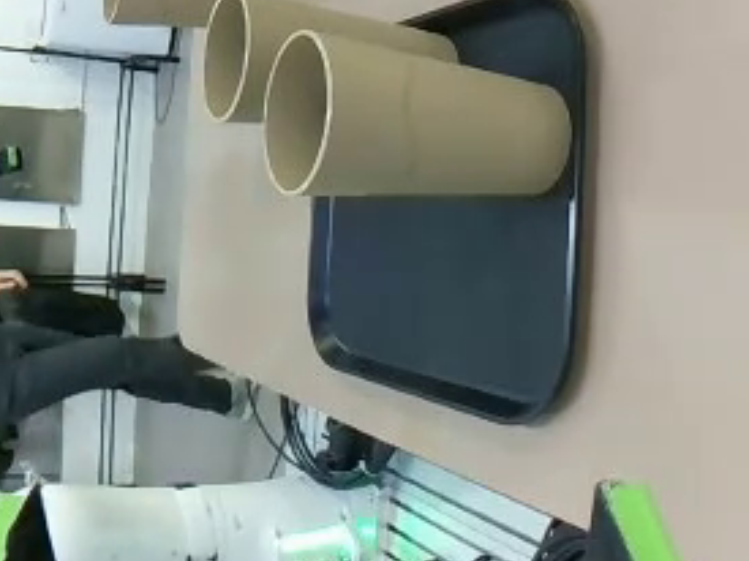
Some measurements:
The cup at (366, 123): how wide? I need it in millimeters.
72mm
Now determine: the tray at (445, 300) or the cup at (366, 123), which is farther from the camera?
The tray
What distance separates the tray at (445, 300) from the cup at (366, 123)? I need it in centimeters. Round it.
21cm
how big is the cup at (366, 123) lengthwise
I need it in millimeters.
171mm
